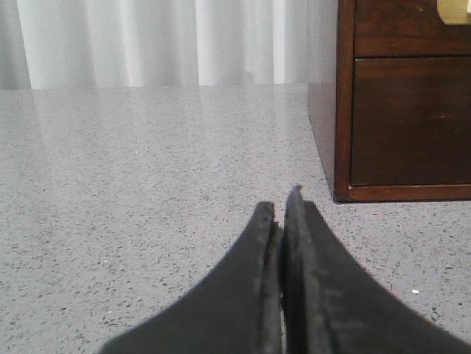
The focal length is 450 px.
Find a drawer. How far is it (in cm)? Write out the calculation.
Position in the image: (439, 120)
Edge pixels: (462, 57), (464, 184)
Span in the image = sqrt((464 - 462)^2 + (184 - 57)^2) = 127 px
Real span ≈ 10.0 cm
Distance = focal length * real span / span in the image = 450 * 10.0 / 127 = 35.4 cm
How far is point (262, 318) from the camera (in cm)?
6.4
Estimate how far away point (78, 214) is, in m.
0.347
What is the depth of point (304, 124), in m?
0.552
